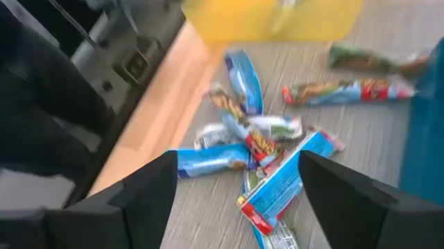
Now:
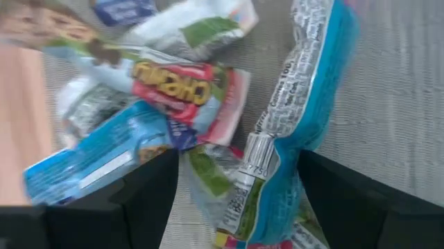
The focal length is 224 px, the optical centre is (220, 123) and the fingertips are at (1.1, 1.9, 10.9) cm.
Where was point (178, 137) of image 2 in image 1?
[251, 163]
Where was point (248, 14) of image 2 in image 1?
[299, 130]
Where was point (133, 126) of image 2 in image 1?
[235, 151]
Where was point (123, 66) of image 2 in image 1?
[248, 129]
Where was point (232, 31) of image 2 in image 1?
[290, 135]
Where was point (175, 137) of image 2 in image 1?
[249, 162]
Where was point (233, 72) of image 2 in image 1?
[284, 150]
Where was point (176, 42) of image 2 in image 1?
[266, 129]
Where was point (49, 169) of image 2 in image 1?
[184, 154]
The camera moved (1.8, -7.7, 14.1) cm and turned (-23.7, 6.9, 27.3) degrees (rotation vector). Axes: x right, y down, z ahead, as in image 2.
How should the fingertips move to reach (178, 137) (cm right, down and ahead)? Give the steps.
Match in image 1: (251, 163)
Lens distortion: small
With the camera's turn undone = (251, 163) rotated by (23.7, -6.9, -27.3) degrees = (218, 60)
Parallax in y = 60 - 137 = -77 px
Pixels from centre = 60 - 123 = -63 px
Depth = (focal length · move down - pixels from centre · move ahead) / parallax = (224 · (-7.7) - (-63) · 14.1) / (-77) = (-1724.8 - (-888.3)) / (-77) = -836.5 / (-77) = 10.9 cm
Right of the camera = (x - centre x) · depth / focal length = (178 - 220) · 10.9 / 224 = -2.0 cm
Down from the camera = (y - centre y) · depth / focal length = (137 - 123) · 10.9 / 224 = 0.7 cm
Offset = (right, down, depth) - fingertips = (-2.0, 0.7, 10.9) - (1.1, 1.9, 10.9) = (-3.1, -1.2, 0.0) cm
Between the fingers? maybe
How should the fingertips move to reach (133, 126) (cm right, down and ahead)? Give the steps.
Match in image 1: (235, 151)
Lens distortion: small
With the camera's turn undone = (235, 151) rotated by (23.7, -6.9, -27.3) degrees = (198, 56)
Parallax in y = 56 - 126 = -70 px
Pixels from centre = 56 - 123 = -67 px
Depth = (focal length · move down - pixels from centre · move ahead) / parallax = (224 · (-7.7) - (-67) · 14.1) / (-70) = (-1724.8 - (-944.7)) / (-70) = -780.1 / (-70) = 11.1 cm
Right of the camera = (x - centre x) · depth / focal length = (133 - 220) · 11.1 / 224 = -4.3 cm
Down from the camera = (y - centre y) · depth / focal length = (126 - 123) · 11.1 / 224 = 0.1 cm
Offset = (right, down, depth) - fingertips = (-4.3, 0.1, 11.1) - (1.1, 1.9, 10.9) = (-5.4, -1.8, 0.2) cm
Between the fingers? no
